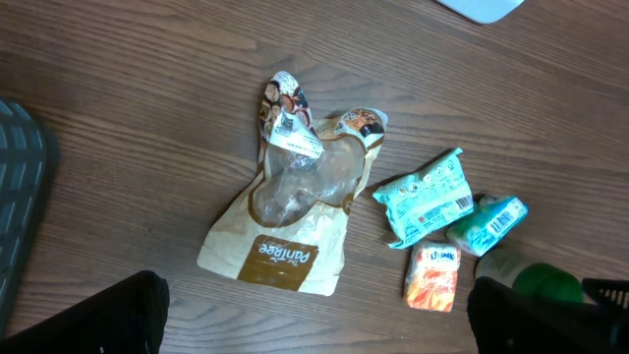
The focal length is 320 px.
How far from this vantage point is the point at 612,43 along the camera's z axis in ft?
1.34

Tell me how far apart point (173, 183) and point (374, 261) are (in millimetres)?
240

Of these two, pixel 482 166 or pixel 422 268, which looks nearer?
pixel 422 268

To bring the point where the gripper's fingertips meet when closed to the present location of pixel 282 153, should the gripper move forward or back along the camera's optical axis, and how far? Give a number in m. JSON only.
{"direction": "forward", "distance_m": 0.208}

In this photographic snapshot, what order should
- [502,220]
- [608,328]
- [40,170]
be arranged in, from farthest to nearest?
1. [502,220]
2. [40,170]
3. [608,328]

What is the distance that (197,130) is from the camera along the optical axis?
1.082 feet

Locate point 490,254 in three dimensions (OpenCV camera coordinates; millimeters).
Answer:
(215, 94, 389)

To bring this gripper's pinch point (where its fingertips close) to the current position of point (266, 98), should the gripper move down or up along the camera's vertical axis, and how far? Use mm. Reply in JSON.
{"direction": "up", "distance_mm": 108}

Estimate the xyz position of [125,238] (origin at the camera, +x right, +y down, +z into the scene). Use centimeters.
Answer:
(-19.6, 6.2, 32.6)

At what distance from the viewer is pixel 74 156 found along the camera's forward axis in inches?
12.28

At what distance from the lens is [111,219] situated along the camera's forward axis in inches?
12.69

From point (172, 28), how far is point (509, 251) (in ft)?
1.50

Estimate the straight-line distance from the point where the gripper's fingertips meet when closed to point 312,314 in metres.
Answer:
0.30

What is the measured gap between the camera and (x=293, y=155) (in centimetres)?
29.8

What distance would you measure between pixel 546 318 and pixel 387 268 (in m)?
0.32

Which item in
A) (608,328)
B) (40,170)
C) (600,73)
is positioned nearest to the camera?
(608,328)

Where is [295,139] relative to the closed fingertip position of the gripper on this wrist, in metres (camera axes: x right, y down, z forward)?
(-0.018, -0.069, 0.196)

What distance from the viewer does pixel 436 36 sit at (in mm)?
367

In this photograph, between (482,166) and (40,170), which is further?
(482,166)

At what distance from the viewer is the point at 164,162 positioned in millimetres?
327

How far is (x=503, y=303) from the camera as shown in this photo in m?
0.08

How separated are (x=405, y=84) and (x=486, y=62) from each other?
0.352 ft

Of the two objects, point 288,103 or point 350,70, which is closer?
point 288,103

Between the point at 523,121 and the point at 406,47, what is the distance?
177mm

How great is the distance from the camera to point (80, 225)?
31.8cm

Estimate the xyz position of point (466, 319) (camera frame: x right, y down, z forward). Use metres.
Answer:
(0.191, 0.179, 0.403)

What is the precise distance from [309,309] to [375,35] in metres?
0.32
